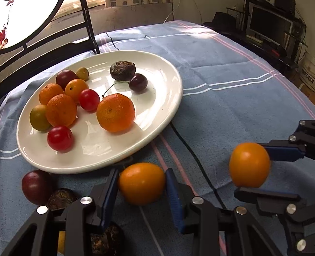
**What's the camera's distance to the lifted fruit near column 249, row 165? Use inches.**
Approximately 3.5 inches.

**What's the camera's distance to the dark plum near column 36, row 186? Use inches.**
Approximately 3.9 inches.

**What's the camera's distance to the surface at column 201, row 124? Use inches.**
Approximately 7.3 inches.

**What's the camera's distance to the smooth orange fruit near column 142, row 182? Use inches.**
Approximately 4.0 inches.

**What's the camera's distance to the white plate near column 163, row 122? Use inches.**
Approximately 5.4 inches.

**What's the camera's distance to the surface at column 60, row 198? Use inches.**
Approximately 4.0 inches.

